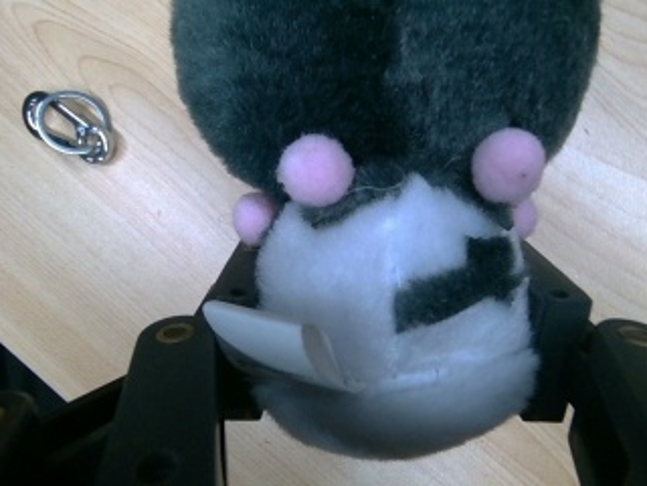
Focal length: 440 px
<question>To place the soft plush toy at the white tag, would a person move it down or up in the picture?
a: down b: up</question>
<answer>a</answer>
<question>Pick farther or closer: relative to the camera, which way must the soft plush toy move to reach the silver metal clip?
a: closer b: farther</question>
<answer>b</answer>
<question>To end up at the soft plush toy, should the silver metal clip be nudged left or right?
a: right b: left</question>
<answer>a</answer>
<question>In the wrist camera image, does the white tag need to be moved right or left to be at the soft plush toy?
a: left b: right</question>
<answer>b</answer>
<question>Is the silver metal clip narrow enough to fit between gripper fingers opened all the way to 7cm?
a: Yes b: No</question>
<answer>a</answer>
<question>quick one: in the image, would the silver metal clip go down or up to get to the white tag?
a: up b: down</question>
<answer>b</answer>
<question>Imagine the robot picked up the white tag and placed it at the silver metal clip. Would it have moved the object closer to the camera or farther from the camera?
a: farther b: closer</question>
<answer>a</answer>
